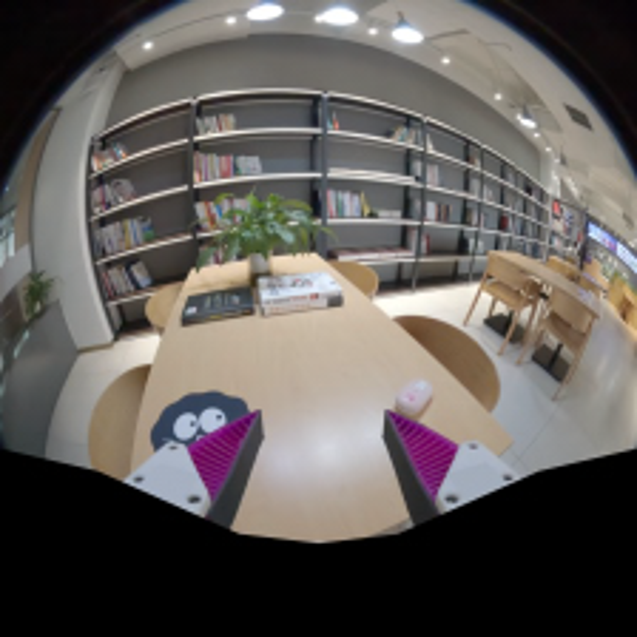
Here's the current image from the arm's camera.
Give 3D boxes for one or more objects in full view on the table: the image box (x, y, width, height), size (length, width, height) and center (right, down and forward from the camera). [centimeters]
pink computer mouse: [395, 378, 37, 40]; [9.2, 5.2, 3.7]; [19.0, 15.8, 44.3] cm

